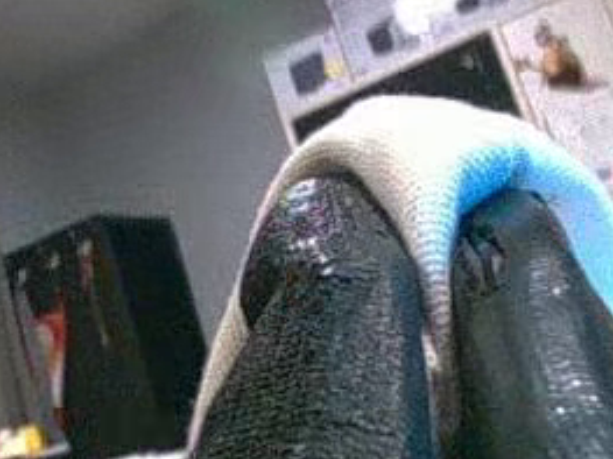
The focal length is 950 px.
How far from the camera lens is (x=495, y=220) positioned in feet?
0.270

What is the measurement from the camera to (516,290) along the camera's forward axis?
7.4cm

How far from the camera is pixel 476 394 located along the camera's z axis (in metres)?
0.069

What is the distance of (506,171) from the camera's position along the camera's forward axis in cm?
9.0

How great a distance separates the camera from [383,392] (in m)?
0.063

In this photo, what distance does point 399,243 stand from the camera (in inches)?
3.11
